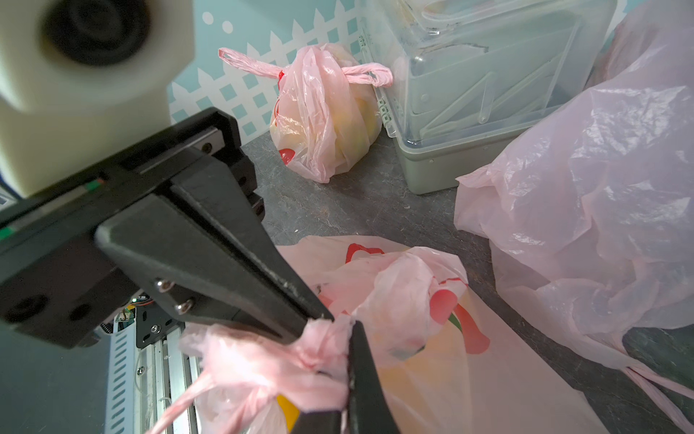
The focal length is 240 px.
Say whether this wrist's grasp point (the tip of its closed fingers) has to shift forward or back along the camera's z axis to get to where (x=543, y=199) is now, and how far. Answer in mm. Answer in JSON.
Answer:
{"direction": "forward", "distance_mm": 119}

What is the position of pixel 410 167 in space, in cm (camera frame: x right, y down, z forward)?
(9.9, -5.8, 35.0)

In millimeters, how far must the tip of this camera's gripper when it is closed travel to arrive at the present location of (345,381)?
27

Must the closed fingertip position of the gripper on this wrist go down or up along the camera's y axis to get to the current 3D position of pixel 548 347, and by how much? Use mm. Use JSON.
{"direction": "down", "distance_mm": 88}

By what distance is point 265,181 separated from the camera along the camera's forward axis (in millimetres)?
516

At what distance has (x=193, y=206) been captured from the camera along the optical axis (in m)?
0.09

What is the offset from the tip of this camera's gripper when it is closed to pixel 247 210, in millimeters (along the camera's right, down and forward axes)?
(-39, -51, 3)

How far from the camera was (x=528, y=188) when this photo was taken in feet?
0.71

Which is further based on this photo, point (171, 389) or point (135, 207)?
point (171, 389)

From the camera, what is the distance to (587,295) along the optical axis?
0.21 metres

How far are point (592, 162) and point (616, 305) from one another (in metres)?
0.11

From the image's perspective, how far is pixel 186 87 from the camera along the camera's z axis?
1.787 feet

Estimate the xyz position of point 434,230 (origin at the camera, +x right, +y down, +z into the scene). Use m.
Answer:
(0.141, 0.028, 0.368)

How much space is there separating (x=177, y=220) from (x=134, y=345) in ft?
1.41

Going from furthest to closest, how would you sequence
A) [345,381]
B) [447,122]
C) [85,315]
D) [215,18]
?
[215,18]
[447,122]
[85,315]
[345,381]

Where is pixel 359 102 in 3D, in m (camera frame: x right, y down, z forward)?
(0.031, -0.172, 0.414)

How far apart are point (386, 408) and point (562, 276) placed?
0.26 metres

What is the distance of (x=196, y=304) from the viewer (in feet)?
0.37

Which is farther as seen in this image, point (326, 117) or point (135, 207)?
point (326, 117)

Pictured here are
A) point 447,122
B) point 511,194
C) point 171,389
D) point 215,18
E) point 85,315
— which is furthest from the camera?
point 215,18

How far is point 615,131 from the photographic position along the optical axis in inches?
7.38

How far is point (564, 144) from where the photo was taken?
20.6 centimetres

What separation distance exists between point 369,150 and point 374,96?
0.321ft

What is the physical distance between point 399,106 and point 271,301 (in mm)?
292

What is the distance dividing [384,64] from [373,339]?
1.191 feet

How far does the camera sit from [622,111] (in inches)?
7.32

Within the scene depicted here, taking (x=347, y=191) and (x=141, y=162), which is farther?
(x=347, y=191)
